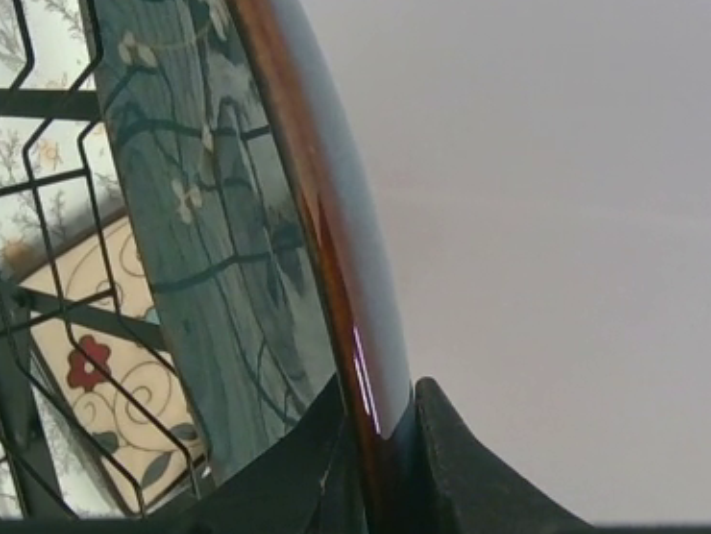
Out of point (156, 127) and point (77, 231), the one further from the camera is point (77, 231).
The depth of point (327, 256) is 11 centimeters.
In this photo, of point (394, 189) and point (335, 283), the one closer to the camera is point (335, 283).
In this image, the depth of point (210, 254) is roughly 19 centimeters.
The segment joining point (39, 12) and point (210, 254) has a length of 36 centimeters.
From the look of it, point (39, 12) is 48 centimeters from the camera.
The 3D distance between point (156, 127) and point (327, 256) comes to 9 centimeters.
